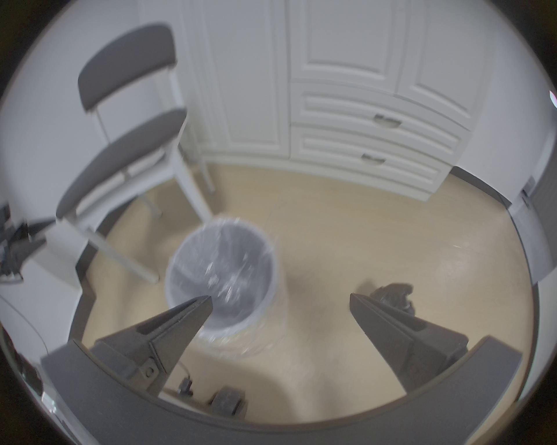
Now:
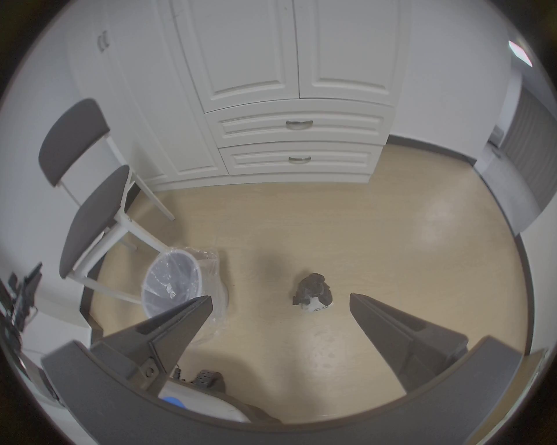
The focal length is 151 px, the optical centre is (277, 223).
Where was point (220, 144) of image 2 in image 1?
[294, 120]
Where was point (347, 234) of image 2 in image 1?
[411, 248]
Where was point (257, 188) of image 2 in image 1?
[317, 180]
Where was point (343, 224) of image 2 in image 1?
[407, 237]
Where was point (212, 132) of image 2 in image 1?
[289, 105]
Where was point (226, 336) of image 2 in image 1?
[264, 344]
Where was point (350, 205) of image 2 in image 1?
[413, 219]
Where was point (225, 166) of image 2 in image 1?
[289, 146]
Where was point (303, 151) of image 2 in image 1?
[380, 151]
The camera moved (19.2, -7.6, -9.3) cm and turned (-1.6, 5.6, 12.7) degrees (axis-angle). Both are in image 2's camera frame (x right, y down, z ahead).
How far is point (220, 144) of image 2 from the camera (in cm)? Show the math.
In image 1: (294, 120)
Lens distortion: too large to triangulate
Estimated depth: about 64.9 cm
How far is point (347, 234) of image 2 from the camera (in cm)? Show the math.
In image 1: (411, 248)
Lens distortion: too large to triangulate
Estimated depth: about 63.0 cm
